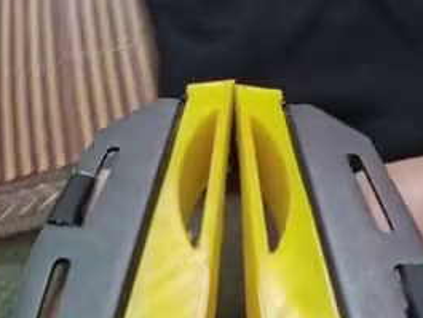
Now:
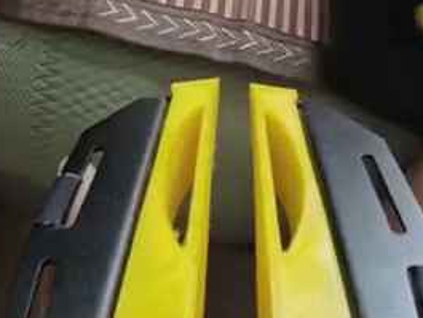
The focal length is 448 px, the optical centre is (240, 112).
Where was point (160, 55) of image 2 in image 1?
[8, 241]
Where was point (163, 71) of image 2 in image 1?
[22, 252]
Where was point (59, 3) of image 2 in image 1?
out of view
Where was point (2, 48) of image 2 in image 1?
out of view
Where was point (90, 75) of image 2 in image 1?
out of view
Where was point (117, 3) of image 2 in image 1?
out of view
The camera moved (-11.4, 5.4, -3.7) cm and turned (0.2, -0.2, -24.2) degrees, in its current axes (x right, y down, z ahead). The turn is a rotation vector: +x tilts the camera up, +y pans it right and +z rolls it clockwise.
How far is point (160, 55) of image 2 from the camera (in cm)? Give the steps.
Same point in image 1: (8, 241)
Lens distortion: too large to triangulate
Estimated depth ≈ 30.2 cm
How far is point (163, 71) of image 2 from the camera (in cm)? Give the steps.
Same point in image 1: (22, 252)
Lens distortion: too large to triangulate
Estimated depth ≈ 30.3 cm
